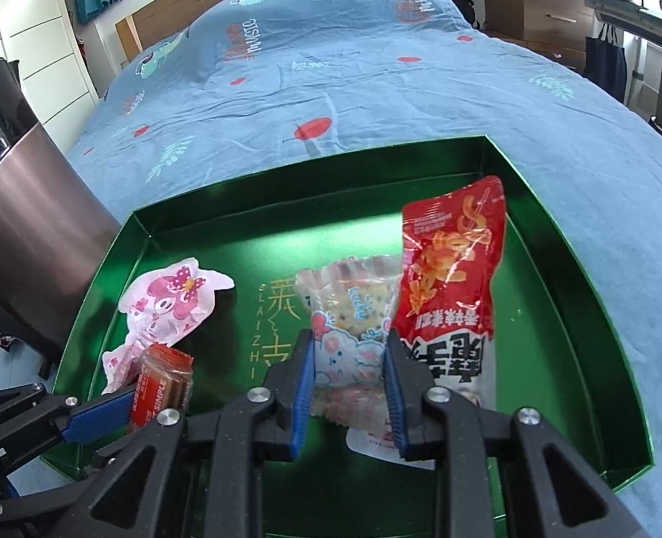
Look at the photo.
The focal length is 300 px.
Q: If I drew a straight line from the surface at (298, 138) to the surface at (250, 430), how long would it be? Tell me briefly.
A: It comes to 28.4 cm.
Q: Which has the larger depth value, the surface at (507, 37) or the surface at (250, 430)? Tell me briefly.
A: Farther: the surface at (507, 37)
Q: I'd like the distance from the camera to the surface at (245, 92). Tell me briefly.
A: 47.9 cm, roughly.
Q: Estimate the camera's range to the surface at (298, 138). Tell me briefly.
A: It's about 29.1 cm away.
